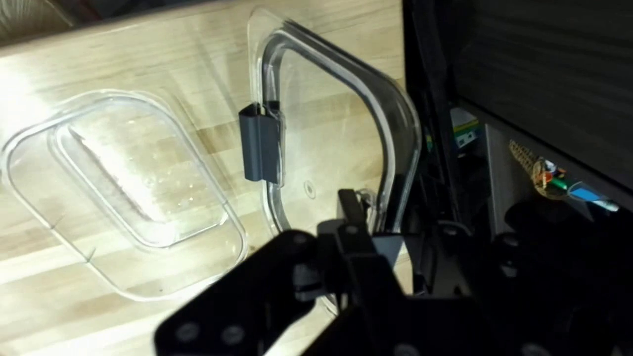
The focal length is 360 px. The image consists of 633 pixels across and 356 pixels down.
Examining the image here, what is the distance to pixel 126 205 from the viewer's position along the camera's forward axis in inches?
13.54

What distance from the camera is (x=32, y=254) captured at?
1.137 feet

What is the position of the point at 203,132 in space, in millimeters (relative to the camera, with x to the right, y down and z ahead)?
(-102, -41, 325)

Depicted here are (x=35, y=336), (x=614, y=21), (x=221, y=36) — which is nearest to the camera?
(x=221, y=36)

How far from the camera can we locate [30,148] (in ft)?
0.978

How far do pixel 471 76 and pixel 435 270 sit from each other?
0.602 metres

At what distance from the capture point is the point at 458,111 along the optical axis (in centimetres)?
84.6

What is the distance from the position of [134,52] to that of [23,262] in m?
0.238

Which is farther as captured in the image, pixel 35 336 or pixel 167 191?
pixel 35 336

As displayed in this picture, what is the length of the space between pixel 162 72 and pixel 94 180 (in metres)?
0.119

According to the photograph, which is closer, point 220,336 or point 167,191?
point 220,336

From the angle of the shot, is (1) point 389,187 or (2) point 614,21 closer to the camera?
(1) point 389,187

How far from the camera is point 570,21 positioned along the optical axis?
1.356 feet

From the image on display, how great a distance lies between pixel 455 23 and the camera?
56.7 centimetres

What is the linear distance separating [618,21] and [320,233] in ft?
1.378

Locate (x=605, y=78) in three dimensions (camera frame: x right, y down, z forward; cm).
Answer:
(32.0, -11.1, 40.4)

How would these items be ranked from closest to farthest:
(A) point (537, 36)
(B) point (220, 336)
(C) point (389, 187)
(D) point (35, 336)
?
(B) point (220, 336) → (C) point (389, 187) → (D) point (35, 336) → (A) point (537, 36)

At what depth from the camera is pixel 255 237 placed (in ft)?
1.311

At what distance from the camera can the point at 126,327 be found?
0.424 metres

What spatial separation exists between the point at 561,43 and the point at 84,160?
20.89 inches

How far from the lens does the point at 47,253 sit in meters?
0.350

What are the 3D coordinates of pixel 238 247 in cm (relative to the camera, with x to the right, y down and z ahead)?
(-8.7, 7.6, 40.1)

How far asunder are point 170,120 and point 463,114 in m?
0.734
